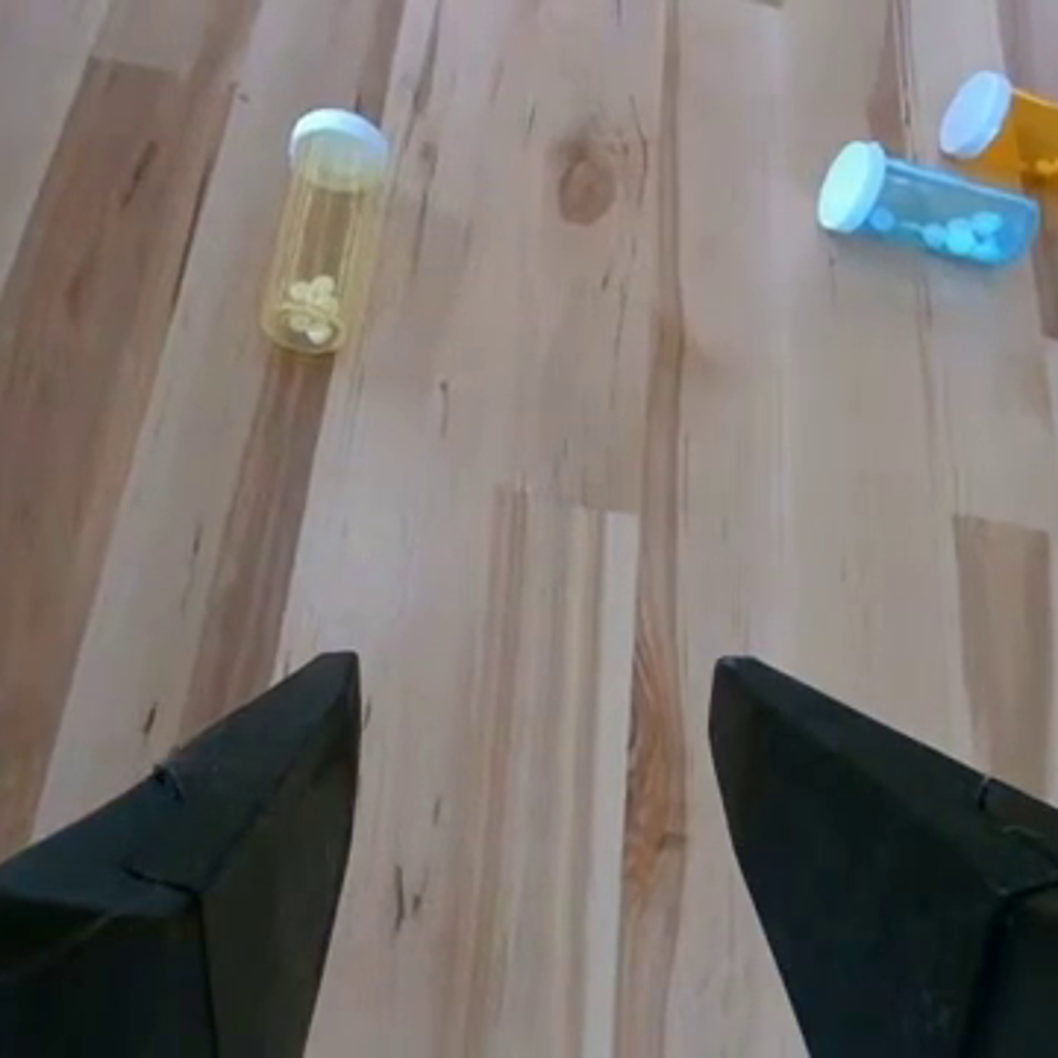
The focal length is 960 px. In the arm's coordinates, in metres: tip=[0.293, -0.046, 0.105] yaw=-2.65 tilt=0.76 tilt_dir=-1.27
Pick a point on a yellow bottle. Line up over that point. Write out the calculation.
Yellow bottle: pixel (321, 227)
Where the gripper would land: (425, 821)
Gap right in the image ≈ -0.033 m
Gap up in the image ≈ 0.161 m
Image right, in the arm's axes = (cos(yaw), sin(yaw)) = (cos(-2.65), sin(-2.65)) = (-0.882, -0.472)
Image up, in the arm's axes = (-sin(yaw), cos(yaw)) = (0.472, -0.882)
Move = gap right * image right + gap up * image up = -0.033 * (-0.882, -0.472) + 0.161 * (0.472, -0.882) = (0.105, -0.126) m
Goal = tip + move = (0.293, -0.046) + (0.105, -0.126) = (0.398, -0.172) m
Distance to move = sqrt(0.105^2 + (-0.126)^2) = 0.164 m
Lined up already (within 0.02 m)? 0.164 >= 0.02, so no
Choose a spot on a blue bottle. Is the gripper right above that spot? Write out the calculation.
Blue bottle: pixel (927, 204)
Where the gripper would land: (425, 821)
Gap right in the image ≈ 0.151 m
Gap up in the image ≈ 0.183 m
Image right, in the arm's axes = (cos(yaw), sin(yaw)) = (cos(-2.65), sin(-2.65)) = (-0.882, -0.472)
Image up, in the arm's axes = (-sin(yaw), cos(yaw)) = (0.472, -0.882)
Move = gap right * image right + gap up * image up = 0.151 * (-0.882, -0.472) + 0.183 * (0.472, -0.882) = (-0.047, -0.233) m
Goal = tip + move = (0.293, -0.046) + (-0.047, -0.233) = (0.246, -0.279) m
Distance to move = sqrt((-0.047)^2 + (-0.233)^2) = 0.238 m
Lined up (within 0.02 m)? 0.238 >= 0.02, so no
